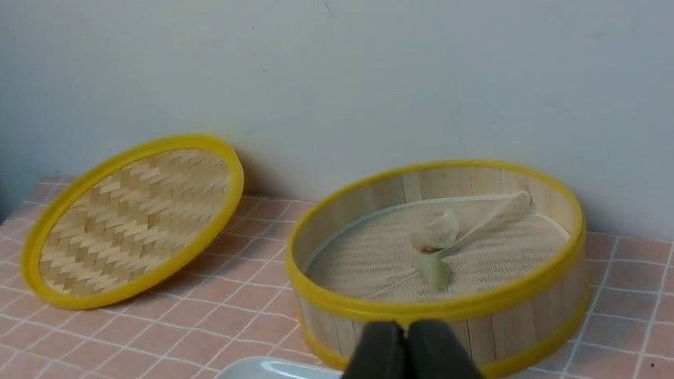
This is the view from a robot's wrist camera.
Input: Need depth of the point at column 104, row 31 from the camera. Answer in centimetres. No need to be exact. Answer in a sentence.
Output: The point at column 104, row 31 is at a depth of 90 cm.
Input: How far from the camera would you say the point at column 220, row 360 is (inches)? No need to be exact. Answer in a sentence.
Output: The camera is separated from the point at column 220, row 360 by 25 in.
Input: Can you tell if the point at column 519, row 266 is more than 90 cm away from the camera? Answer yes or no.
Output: No
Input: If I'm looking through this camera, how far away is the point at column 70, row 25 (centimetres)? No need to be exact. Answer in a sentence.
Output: The distance from the camera to the point at column 70, row 25 is 93 cm.
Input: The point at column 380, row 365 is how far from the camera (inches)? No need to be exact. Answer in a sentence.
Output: The depth of the point at column 380, row 365 is 4 in.
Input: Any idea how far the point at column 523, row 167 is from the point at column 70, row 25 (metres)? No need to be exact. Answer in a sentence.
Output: A straight line from the point at column 523, row 167 to the point at column 70, row 25 would be 0.59 m long.
